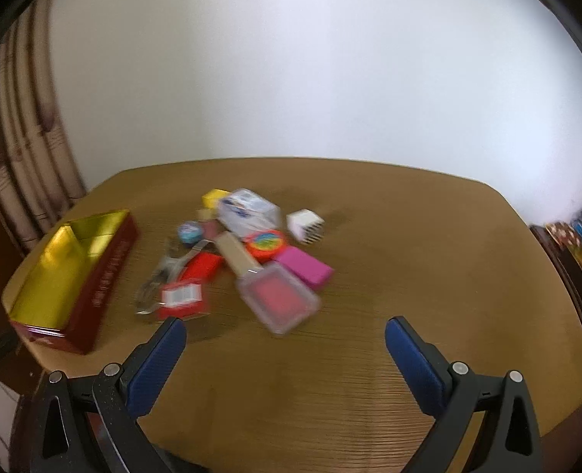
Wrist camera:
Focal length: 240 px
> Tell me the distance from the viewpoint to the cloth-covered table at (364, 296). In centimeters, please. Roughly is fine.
24 cm
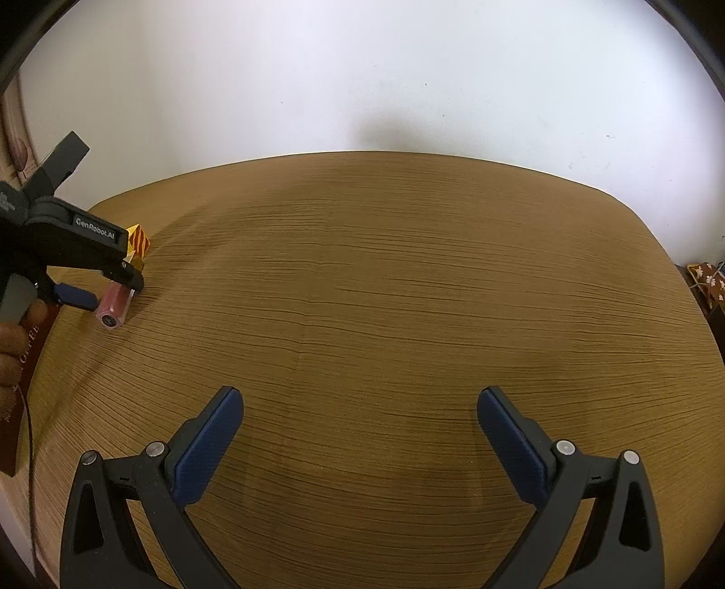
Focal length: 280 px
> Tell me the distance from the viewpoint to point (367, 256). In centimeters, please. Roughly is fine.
23 cm
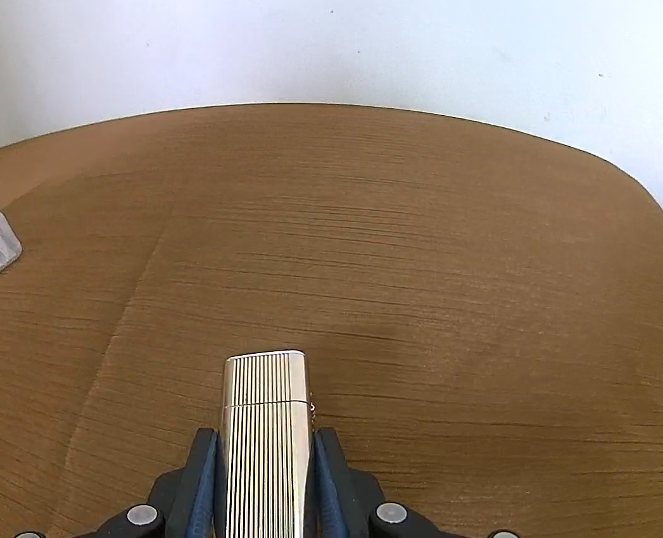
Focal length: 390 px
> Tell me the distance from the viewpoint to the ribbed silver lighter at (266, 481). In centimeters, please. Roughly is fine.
9 cm
